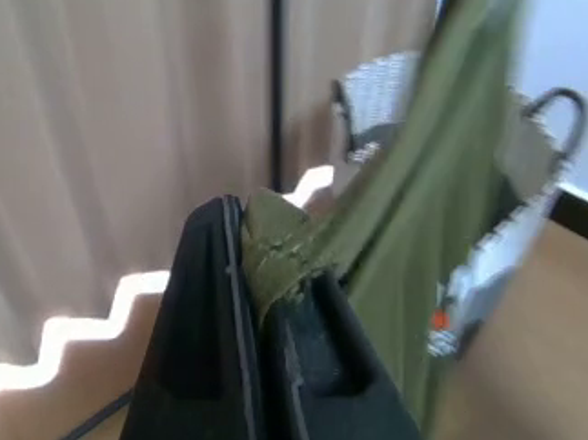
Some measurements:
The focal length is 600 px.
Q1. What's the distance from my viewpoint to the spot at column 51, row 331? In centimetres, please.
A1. 110.6 cm

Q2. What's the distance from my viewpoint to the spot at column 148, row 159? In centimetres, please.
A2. 103.8 cm

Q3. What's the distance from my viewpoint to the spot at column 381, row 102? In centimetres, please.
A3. 116.1 cm

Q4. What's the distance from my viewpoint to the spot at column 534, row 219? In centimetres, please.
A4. 89.2 cm

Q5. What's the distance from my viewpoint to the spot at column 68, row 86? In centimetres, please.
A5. 85.9 cm

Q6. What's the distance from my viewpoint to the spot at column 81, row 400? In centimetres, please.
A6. 106.3 cm

